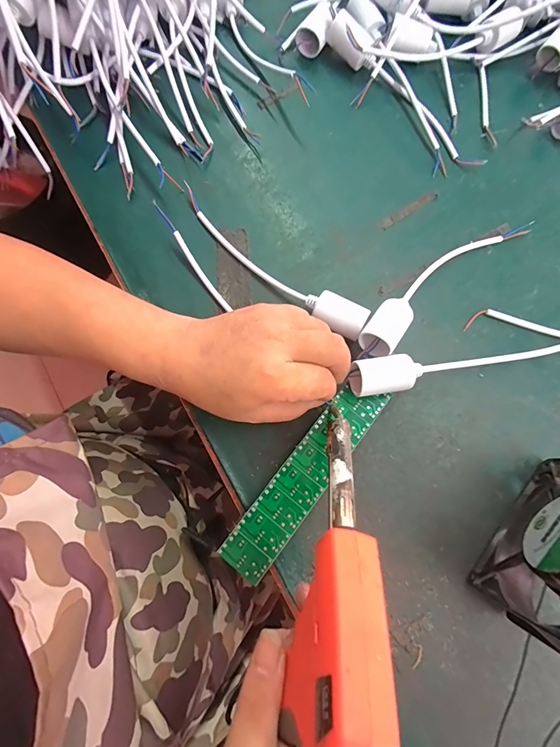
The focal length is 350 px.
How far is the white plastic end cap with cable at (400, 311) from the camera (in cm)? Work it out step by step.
Edge pixels: (379, 357), (530, 222)
Physical size ≈ 17.6 cm
Size in pixels = sqrt((530 - 379)^2 + (357 - 222)^2) = 203 px
Distance = focal length * physical size / size in pixels = 350 * 17.6 / 203 = 30.3 cm
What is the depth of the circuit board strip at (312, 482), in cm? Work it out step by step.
Edge pixels: (370, 396), (237, 573)
Physical size ≈ 16.8 cm
Size in pixels = sqrt((370 - 237)^2 + (573 - 396)^2) = 221 px
Distance = focal length * physical size / size in pixels = 350 * 16.8 / 221 = 26.6 cm
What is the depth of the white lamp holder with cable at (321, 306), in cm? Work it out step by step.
Edge pixels: (192, 207), (364, 326)
Physical size ≈ 18.1 cm
Size in pixels = sqrt((364 - 192)^2 + (326 - 207)^2) = 209 px
Distance = focal length * physical size / size in pixels = 350 * 18.1 / 209 = 30.3 cm
